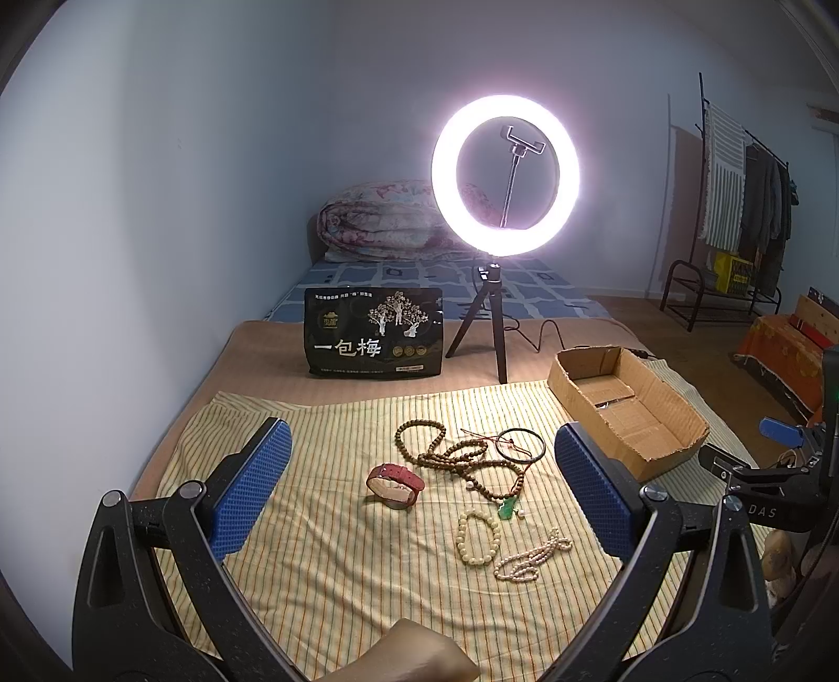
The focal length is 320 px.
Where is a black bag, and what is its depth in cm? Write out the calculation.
Location: (359, 332)
Edge pixels: (304, 332), (442, 332)
Size in pixels = 442 - 304 = 138 px
Actual size ≈ 23.0 cm
Depth = focal length · actual size / size in pixels = 320 · 23.0 / 138 = 53.3 cm
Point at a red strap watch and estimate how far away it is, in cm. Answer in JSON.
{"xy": [394, 484], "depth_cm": 32.0}
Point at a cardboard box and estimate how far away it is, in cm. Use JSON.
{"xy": [633, 415], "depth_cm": 43.0}
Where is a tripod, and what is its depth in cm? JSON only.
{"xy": [491, 275], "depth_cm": 51.7}
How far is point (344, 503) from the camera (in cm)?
31.7
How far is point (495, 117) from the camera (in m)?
0.380
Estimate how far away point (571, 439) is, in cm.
9.4
